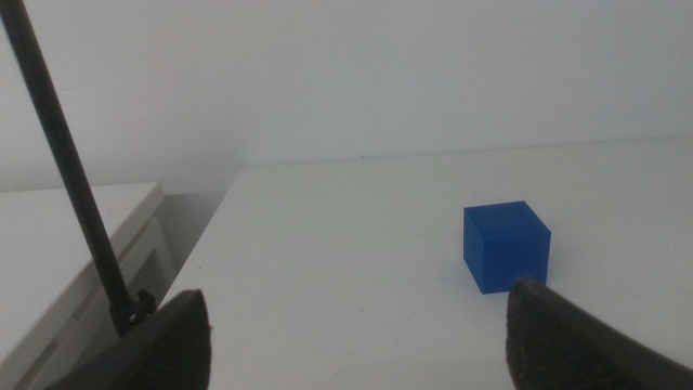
Does the thin dark rod at [66, 172] lie on the left-hand or right-hand side of the gripper?
Pretty sure it's left.
How far does the thin dark rod at [66, 172] lie from the point of view of this shot? [inches]
Roughly 16.9 inches.
